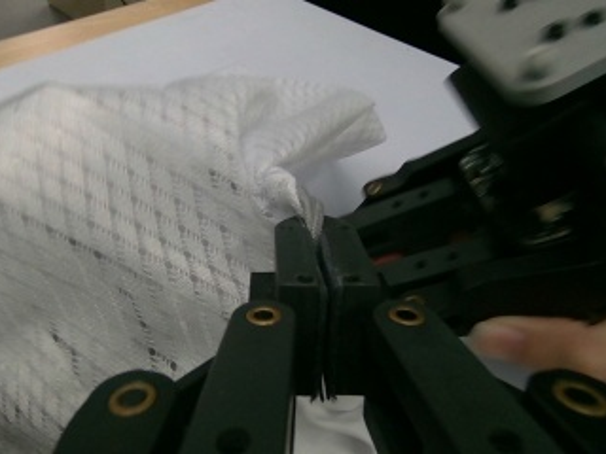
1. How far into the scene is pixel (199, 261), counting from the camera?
Roughly 15.3 centimeters.
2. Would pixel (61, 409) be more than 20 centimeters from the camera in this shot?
no
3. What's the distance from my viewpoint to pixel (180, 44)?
About 38.7 centimeters.
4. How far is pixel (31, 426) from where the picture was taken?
The camera is 13.2 centimeters from pixel (31, 426).
